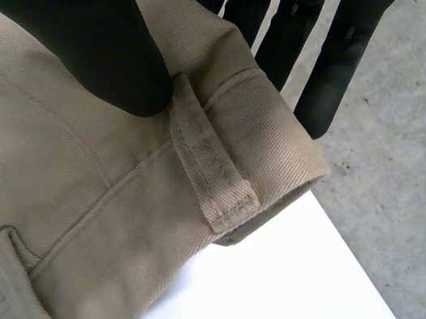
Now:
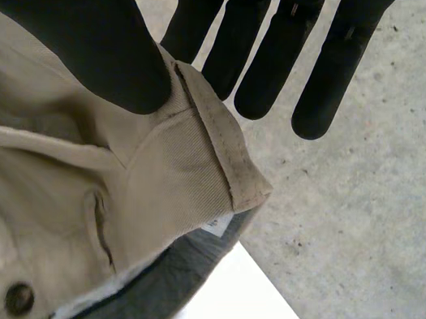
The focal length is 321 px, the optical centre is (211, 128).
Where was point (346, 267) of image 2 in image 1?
[390, 191]
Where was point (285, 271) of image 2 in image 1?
[329, 189]
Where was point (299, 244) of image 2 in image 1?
[348, 167]
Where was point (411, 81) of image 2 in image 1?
out of view
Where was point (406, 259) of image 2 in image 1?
out of view
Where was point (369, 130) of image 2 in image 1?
out of view
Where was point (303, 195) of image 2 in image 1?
[360, 122]
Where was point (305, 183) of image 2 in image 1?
[363, 111]
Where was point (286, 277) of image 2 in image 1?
[330, 194]
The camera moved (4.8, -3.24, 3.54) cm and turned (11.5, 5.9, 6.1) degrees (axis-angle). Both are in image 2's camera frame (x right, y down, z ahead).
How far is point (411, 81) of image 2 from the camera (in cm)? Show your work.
In image 1: out of view, so can't triangulate
Estimated depth ≈ 47.2 cm
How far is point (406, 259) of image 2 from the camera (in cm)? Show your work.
In image 1: out of view, so can't triangulate
Estimated depth ≈ 44.1 cm
